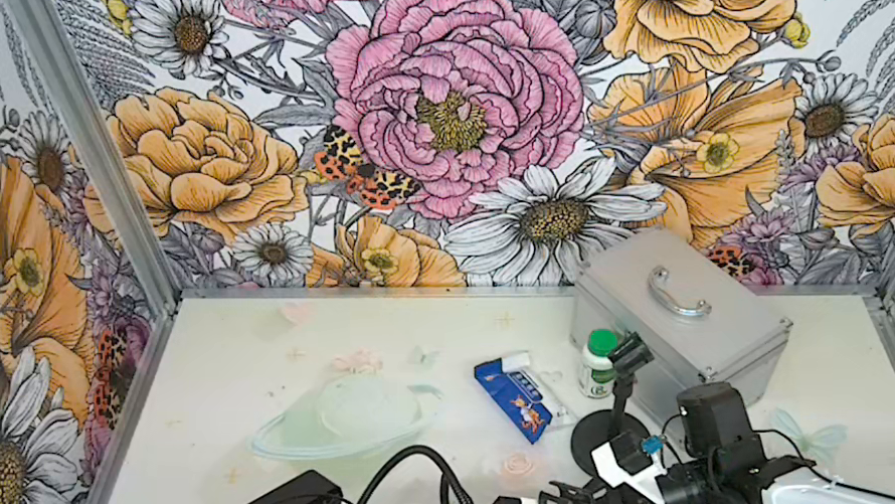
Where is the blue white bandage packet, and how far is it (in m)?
(511, 379), 1.079 m
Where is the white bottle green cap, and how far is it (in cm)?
(595, 378), 107.2 cm
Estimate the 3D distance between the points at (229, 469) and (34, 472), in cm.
22.5
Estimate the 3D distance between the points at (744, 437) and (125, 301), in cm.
92.0
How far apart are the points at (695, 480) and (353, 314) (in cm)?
65.5
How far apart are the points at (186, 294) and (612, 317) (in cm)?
71.3
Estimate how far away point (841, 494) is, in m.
0.615
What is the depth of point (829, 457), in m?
1.042
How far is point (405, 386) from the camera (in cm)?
111.7
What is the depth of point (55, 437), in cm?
97.2
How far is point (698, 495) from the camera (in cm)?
77.1
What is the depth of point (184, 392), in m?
1.115
